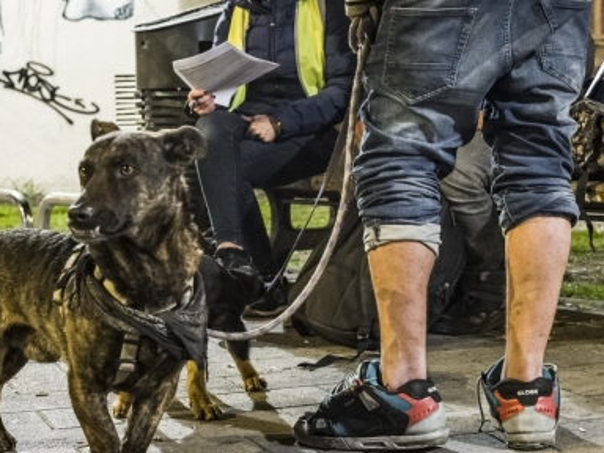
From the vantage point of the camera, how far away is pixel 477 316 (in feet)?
17.5

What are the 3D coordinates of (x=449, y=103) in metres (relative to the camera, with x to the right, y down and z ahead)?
(0.39, -0.33, 3.49)

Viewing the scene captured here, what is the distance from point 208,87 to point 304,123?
450 mm

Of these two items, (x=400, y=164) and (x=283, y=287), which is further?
(x=283, y=287)

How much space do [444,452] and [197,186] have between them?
2.83m

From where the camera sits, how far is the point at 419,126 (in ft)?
11.5

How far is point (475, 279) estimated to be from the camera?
527cm

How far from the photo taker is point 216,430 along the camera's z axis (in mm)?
3903

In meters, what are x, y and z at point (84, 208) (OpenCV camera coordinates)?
(-0.50, -0.04, 3.05)

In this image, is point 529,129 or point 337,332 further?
point 337,332

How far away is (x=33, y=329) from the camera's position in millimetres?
3584

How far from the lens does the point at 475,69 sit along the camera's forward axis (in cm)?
346

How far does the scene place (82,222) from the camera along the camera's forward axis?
119 inches

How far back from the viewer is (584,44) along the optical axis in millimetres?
3583

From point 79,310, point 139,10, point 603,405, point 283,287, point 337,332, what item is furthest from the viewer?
point 139,10

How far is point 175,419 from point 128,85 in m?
8.18

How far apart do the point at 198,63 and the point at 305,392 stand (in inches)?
60.7

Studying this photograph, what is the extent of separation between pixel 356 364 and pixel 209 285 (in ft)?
2.13

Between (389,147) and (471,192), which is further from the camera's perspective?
(471,192)

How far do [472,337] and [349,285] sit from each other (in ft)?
2.47

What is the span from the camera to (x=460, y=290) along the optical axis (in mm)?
5394

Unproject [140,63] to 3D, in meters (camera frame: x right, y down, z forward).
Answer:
(-0.79, -0.80, 6.52)

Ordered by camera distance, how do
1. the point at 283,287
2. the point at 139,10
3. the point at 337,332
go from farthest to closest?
the point at 139,10
the point at 283,287
the point at 337,332
